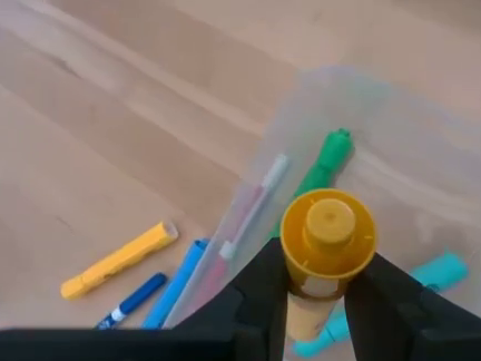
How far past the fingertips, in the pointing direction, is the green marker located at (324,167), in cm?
Approximately 14.4 cm
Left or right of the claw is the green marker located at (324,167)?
Right
